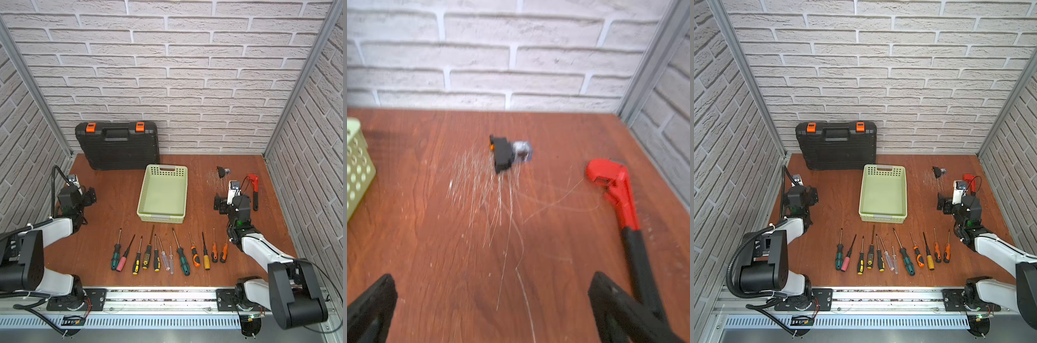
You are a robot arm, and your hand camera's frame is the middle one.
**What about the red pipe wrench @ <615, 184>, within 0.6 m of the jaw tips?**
Yes

